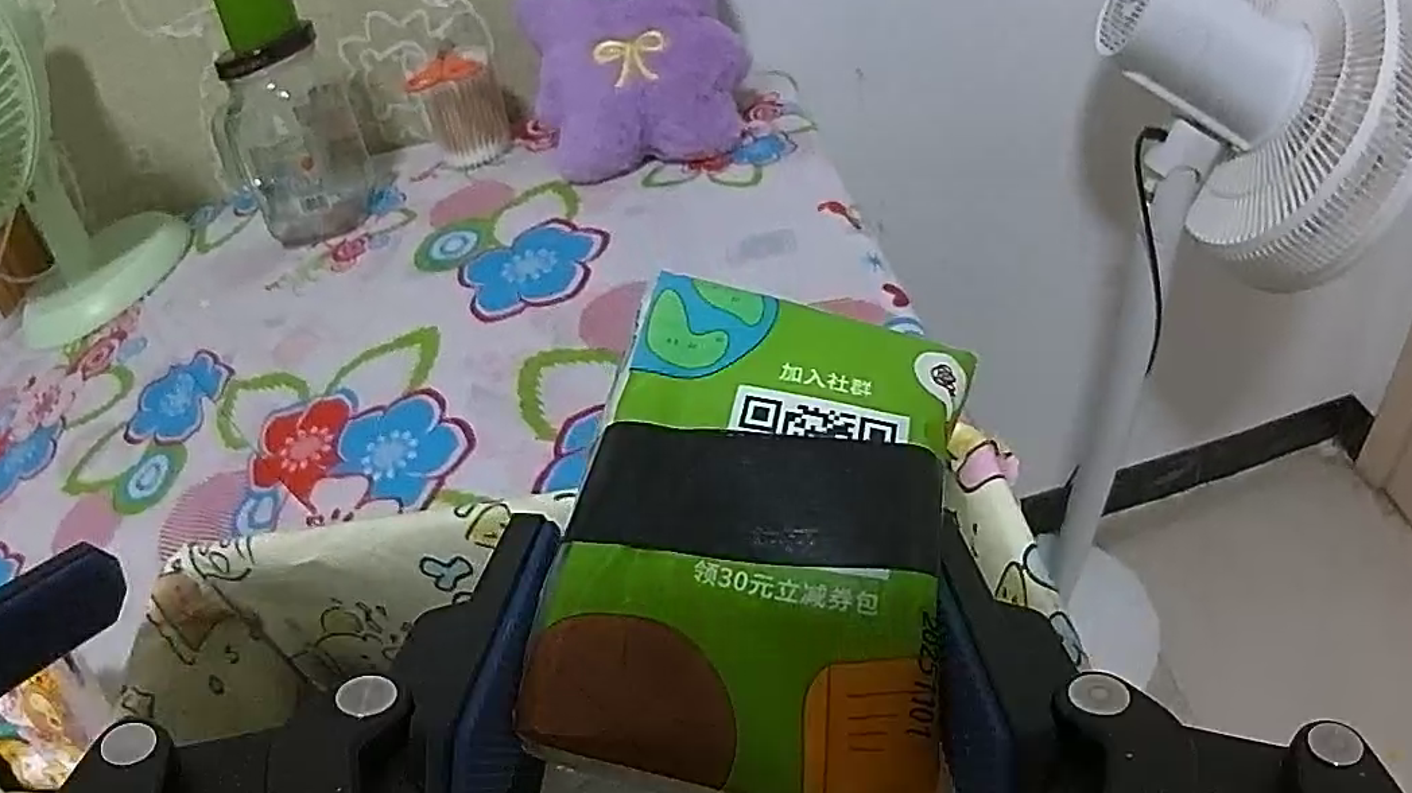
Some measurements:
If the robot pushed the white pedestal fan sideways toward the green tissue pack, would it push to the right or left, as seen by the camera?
Left
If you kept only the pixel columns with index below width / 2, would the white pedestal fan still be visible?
No
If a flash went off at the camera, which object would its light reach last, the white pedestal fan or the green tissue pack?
The white pedestal fan
